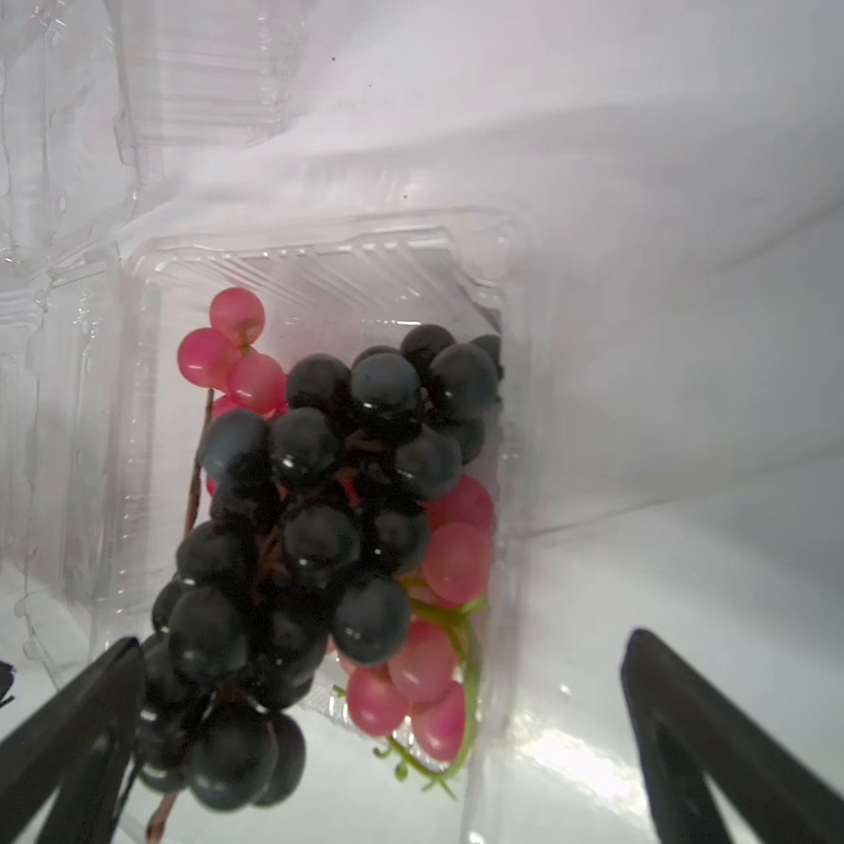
| sideways offset of the container at (352, 279) from fingertips | 0.011 m left |
| the container at (352, 279) depth from viewpoint | 0.176 m |
